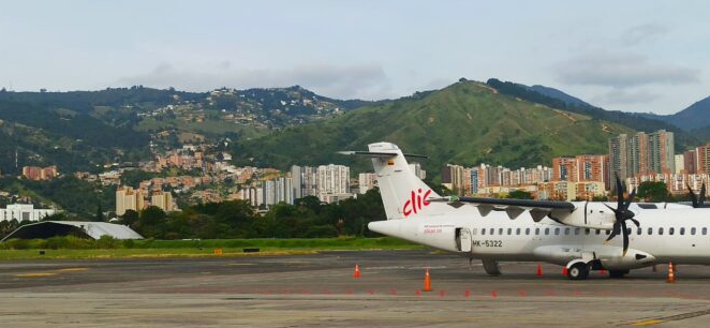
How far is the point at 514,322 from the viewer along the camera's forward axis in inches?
822

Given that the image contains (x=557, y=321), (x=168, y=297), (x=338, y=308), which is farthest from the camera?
(x=168, y=297)

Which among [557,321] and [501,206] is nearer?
[557,321]

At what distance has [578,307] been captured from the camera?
80.2ft

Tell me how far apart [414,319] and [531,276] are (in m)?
20.5

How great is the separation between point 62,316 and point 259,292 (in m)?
9.86

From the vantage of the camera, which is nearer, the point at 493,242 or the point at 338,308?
the point at 338,308

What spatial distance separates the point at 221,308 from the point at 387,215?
1882 cm

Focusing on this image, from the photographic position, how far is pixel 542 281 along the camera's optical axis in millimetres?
37168

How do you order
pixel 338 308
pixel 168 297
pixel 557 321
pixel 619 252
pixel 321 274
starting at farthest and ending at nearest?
pixel 321 274 > pixel 619 252 > pixel 168 297 > pixel 338 308 > pixel 557 321

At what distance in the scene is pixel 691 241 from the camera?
35706 millimetres

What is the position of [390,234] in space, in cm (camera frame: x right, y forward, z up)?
(154, 4353, -300)

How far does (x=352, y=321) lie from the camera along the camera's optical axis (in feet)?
72.2

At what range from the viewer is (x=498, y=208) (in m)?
38.6

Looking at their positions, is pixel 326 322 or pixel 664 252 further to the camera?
pixel 664 252

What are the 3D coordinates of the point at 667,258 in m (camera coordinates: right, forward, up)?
(11.27, 36.61, -3.42)

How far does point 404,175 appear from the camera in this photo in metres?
44.0

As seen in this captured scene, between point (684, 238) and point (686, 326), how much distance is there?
17.3 metres

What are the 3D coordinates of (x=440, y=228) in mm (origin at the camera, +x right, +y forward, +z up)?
(3509, 41893, -2671)

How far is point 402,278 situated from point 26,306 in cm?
1648

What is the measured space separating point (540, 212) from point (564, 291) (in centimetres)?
760

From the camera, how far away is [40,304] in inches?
1146

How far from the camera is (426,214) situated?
4324 cm
